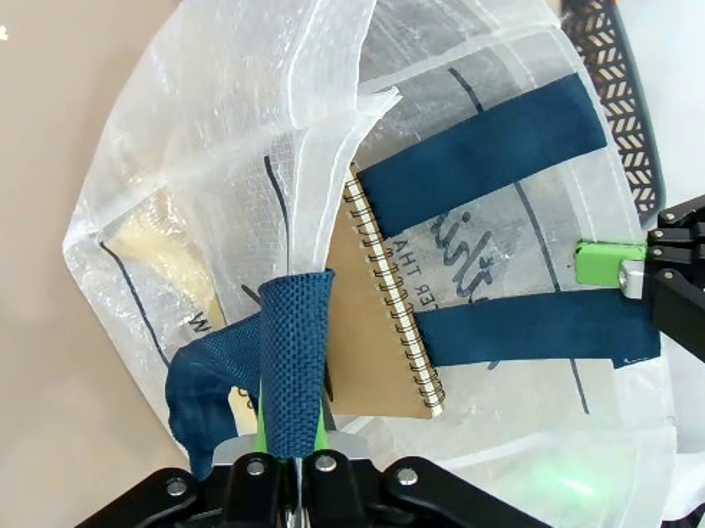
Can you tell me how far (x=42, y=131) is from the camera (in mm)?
283

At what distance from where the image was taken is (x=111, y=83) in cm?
30.7

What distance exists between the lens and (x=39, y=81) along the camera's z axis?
0.280 meters

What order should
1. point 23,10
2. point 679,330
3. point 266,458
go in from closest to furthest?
point 266,458 → point 679,330 → point 23,10

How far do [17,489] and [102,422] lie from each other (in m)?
0.078

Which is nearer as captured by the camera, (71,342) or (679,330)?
(679,330)

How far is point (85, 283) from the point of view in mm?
290

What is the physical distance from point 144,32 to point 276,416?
1.014 ft

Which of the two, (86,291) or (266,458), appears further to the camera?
(86,291)

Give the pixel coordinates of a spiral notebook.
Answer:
[392, 293]

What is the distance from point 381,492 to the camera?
10.5cm

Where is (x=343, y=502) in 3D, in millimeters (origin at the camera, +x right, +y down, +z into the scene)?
(-1, 46, 94)

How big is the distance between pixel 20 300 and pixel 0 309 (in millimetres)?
14

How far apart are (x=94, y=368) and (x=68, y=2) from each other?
250 mm

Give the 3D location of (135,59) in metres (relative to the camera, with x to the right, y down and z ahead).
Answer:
(-0.146, -0.141, 0.316)

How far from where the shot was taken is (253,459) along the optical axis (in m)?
0.108

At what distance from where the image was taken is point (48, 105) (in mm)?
284

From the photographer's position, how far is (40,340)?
28.3cm
